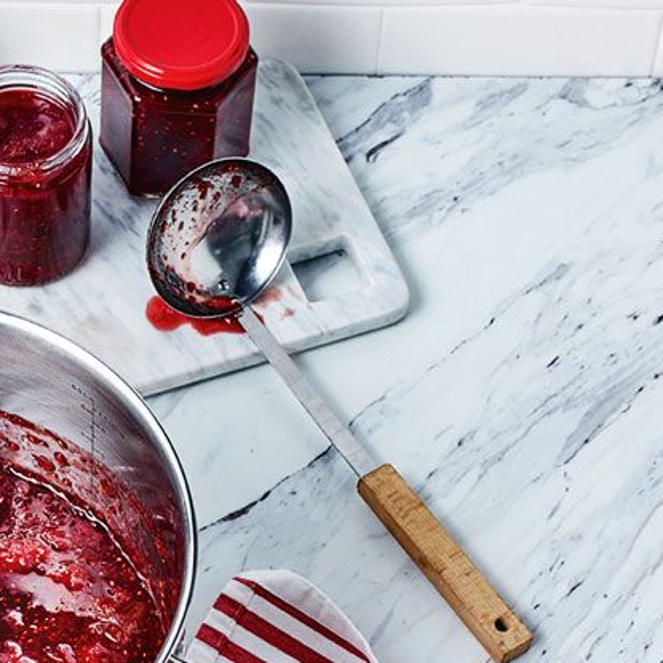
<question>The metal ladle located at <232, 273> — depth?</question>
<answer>approximately 124.0 cm</answer>
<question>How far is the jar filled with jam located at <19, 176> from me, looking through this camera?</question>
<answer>approximately 119.8 cm</answer>
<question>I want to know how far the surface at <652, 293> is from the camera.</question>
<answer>approximately 126.1 cm</answer>
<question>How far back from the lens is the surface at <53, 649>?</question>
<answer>approximately 109.9 cm</answer>
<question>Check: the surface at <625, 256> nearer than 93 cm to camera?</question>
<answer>nope</answer>
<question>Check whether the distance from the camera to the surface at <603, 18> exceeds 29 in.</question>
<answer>yep</answer>
